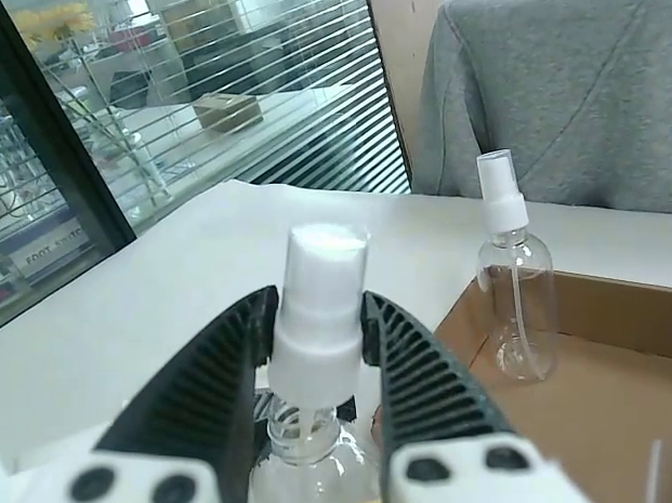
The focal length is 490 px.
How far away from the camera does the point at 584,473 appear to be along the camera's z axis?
268mm

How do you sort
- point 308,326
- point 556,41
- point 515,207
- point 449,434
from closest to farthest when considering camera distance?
1. point 449,434
2. point 308,326
3. point 515,207
4. point 556,41

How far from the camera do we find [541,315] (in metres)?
0.304

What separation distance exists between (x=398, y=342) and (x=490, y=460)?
0.038 metres

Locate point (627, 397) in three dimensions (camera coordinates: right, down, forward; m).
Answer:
(0.182, 0.091, 0.301)

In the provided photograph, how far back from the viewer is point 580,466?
0.272 metres

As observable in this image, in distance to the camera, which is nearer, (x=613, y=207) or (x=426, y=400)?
(x=426, y=400)

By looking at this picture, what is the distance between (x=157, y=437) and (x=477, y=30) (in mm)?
446

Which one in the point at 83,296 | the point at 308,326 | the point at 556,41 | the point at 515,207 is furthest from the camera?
the point at 83,296

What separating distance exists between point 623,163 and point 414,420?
0.432m

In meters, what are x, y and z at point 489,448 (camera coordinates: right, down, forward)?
(0.025, 0.033, 0.080)

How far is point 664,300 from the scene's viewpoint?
29.9cm

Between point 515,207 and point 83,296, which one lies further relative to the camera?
point 83,296

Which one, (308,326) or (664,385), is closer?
(308,326)

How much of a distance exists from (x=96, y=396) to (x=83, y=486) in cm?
44.1

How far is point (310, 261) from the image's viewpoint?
11.9 cm

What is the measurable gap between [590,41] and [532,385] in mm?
270

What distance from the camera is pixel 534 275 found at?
0.292 metres

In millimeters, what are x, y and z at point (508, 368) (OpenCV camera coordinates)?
(120, 81, 337)

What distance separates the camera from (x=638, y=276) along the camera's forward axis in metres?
0.399

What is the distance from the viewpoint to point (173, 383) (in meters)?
0.096

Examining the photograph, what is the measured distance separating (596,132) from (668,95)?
0.063 m

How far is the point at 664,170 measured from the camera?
416 millimetres
